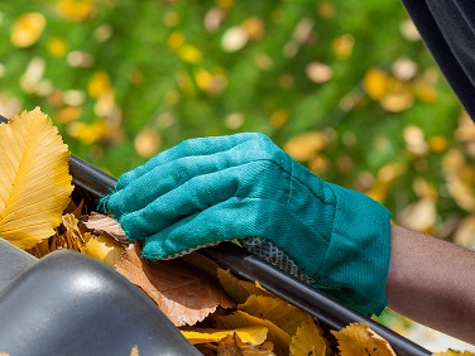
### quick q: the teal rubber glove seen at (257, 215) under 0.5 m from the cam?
No.

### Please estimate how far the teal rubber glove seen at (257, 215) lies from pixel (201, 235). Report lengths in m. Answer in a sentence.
It comes to 0.048 m.

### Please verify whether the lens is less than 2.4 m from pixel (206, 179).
Yes.

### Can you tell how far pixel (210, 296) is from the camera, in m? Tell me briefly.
Looks like 0.992 m.

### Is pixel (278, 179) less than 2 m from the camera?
Yes.

